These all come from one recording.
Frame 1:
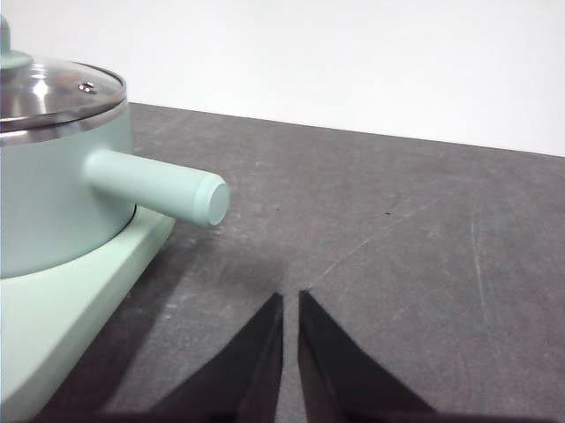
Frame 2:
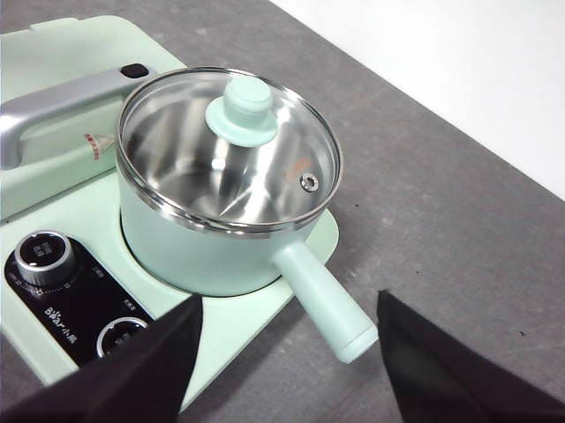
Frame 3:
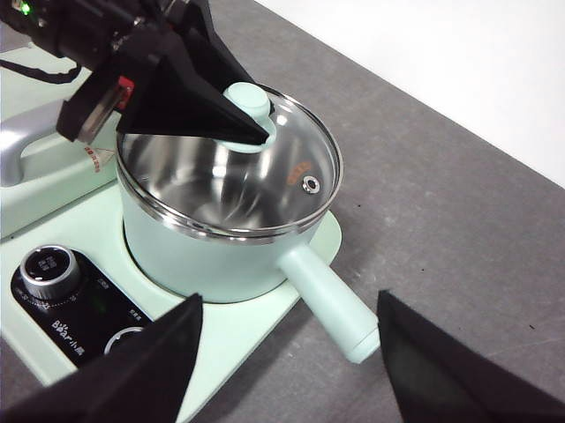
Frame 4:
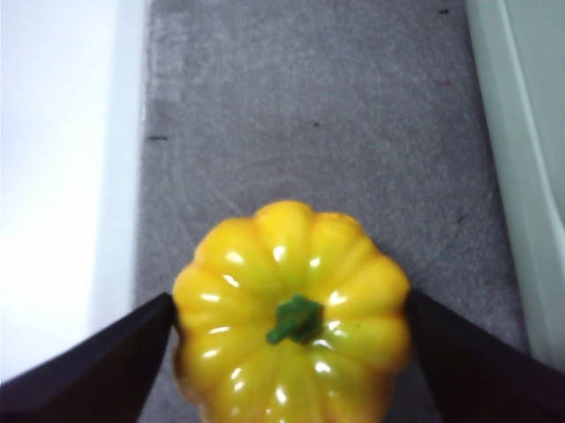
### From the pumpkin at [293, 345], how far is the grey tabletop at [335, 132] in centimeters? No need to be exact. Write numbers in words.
Eleven centimetres.

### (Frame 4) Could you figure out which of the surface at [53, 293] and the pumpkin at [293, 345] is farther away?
The surface at [53, 293].

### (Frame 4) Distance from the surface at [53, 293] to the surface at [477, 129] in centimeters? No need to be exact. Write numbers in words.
Twenty centimetres.

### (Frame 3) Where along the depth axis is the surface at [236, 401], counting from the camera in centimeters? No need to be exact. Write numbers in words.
Thirty-one centimetres.

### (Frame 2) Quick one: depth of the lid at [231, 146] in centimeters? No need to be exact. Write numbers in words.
Twenty-six centimetres.

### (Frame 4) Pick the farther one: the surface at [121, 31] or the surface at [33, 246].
The surface at [121, 31].

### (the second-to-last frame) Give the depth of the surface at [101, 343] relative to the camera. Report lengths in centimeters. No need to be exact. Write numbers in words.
Twenty-six centimetres.

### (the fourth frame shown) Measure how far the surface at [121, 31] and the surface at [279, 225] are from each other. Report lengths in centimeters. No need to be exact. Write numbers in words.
Sixteen centimetres.

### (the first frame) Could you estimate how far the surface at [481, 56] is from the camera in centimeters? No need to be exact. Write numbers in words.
Sixty-four centimetres.

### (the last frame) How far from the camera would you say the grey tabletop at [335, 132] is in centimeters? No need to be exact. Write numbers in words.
Nineteen centimetres.

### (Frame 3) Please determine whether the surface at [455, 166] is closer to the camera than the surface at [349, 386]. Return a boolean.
False

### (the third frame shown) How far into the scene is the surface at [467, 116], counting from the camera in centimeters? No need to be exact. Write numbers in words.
Sixty-five centimetres.

